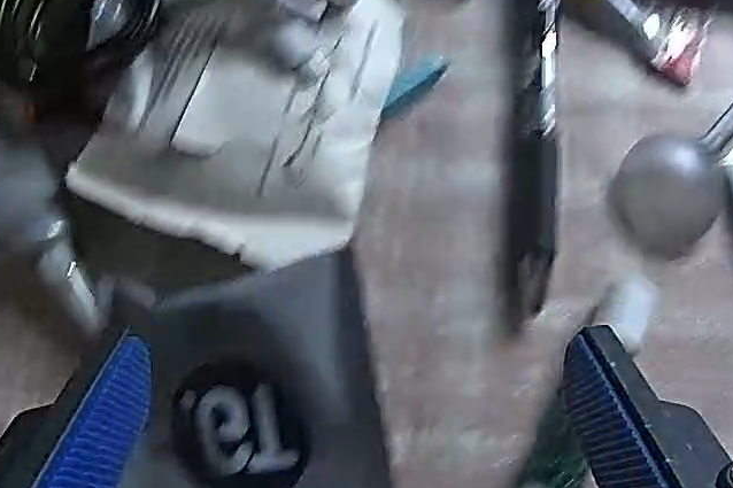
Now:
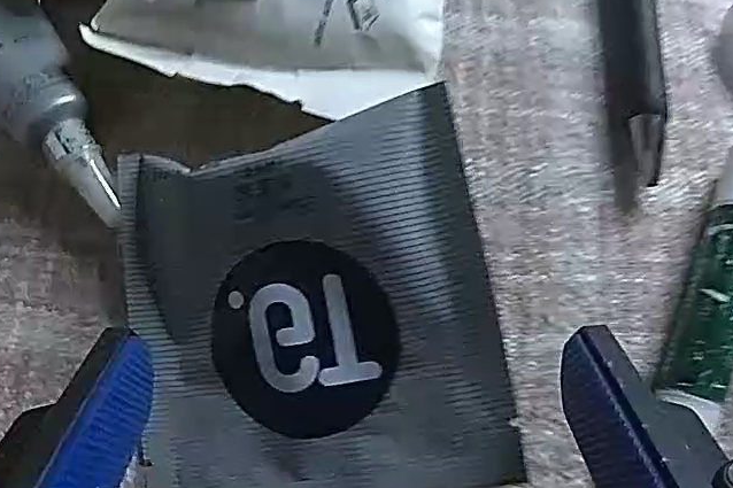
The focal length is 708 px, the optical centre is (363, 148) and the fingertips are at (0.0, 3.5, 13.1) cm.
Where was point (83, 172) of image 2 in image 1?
[69, 293]
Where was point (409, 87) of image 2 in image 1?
[328, 245]
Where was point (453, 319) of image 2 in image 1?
[351, 429]
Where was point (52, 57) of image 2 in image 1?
[42, 189]
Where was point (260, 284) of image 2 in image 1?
[208, 388]
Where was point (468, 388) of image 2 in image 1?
[360, 480]
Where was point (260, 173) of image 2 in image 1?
[208, 309]
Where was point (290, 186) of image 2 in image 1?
[231, 319]
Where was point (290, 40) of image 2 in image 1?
[236, 192]
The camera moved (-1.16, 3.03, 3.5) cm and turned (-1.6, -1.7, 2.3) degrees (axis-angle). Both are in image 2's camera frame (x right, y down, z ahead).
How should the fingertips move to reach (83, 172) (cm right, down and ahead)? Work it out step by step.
Same point in image 1: (69, 293)
Lens distortion: too large to triangulate
Depth by eye ≈ 14.2 cm
Right of the camera ≈ -5.9 cm
Down from the camera ≈ 0.5 cm
Offset = (right, down, depth) − fingertips = (-5.9, 0.5, 14.2) − (0.0, 3.5, 13.1) = (-5.9, -3.0, 1.1) cm
Is that point where the fingertips would close? no
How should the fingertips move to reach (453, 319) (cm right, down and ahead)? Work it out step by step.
Same point in image 1: (351, 429)
Lens distortion: too large to triangulate
Depth by eye ≈ 12.1 cm
Right of the camera = (x − centre x) × depth ÷ focal length = (453 − 363) × 12.1 ÷ 708 = 1.5 cm
Down from the camera = (y − centre y) × depth ÷ focal length = (319 − 148) × 12.1 ÷ 708 = 2.9 cm
Offset = (right, down, depth) − fingertips = (1.5, 2.9, 12.1) − (0.0, 3.5, 13.1) = (1.5, -0.6, -1.0) cm
Is that point where the fingertips would close? yes
